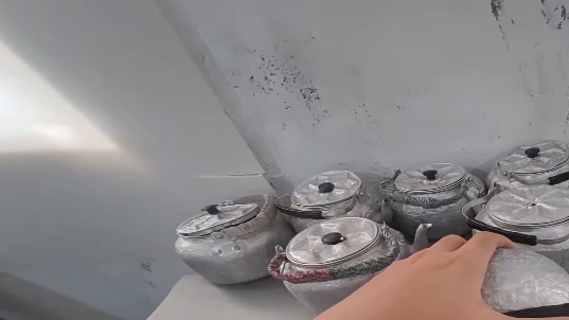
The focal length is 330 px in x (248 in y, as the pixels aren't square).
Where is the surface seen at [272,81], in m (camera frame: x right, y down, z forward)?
(-0.006, -0.130, 0.555)

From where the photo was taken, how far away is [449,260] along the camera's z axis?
16.4cm

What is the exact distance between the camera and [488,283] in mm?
159

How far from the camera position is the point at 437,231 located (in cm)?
40.6

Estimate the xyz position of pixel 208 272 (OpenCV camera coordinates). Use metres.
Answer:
(-0.104, 0.196, 0.509)

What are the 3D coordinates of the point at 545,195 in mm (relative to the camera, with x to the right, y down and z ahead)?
(254, 30, 293)

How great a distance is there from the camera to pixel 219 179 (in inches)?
30.91

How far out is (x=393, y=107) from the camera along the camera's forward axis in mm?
512

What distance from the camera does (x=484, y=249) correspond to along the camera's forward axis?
174 mm

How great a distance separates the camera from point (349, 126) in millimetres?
549

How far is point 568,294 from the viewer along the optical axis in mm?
139

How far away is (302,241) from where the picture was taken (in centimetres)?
38.7
